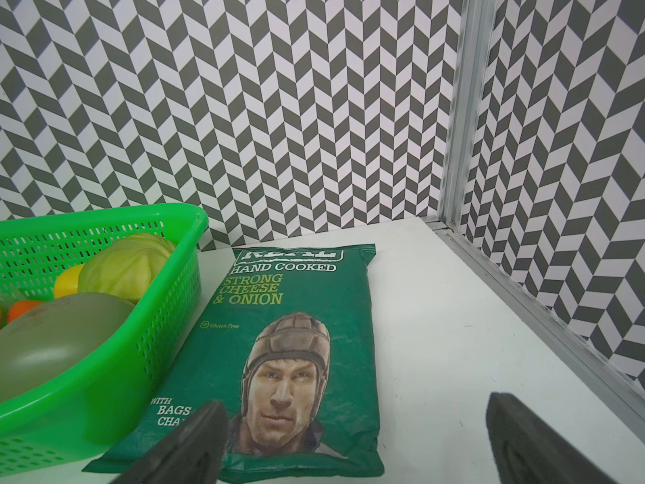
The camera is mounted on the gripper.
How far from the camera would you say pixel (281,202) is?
About 46.3 cm
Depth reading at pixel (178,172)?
About 42.5 cm
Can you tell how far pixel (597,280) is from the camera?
About 27.6 cm
